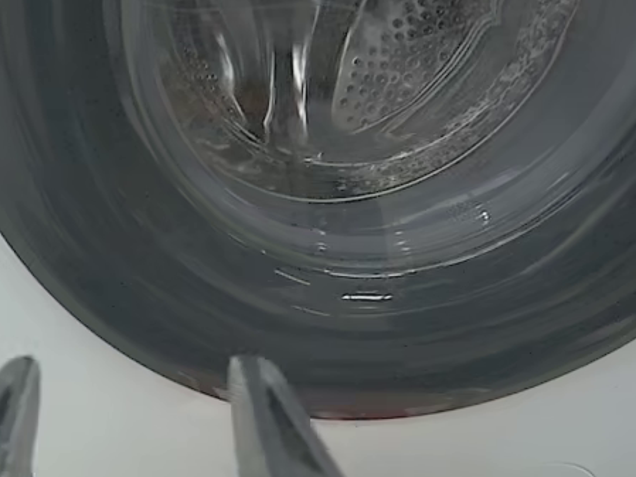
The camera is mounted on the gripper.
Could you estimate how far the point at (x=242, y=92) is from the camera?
43.8 centimeters
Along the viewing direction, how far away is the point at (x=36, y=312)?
43.3 centimeters
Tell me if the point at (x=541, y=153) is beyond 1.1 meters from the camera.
no
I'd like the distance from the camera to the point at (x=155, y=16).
38.8 centimeters
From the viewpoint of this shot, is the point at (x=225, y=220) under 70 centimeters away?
yes
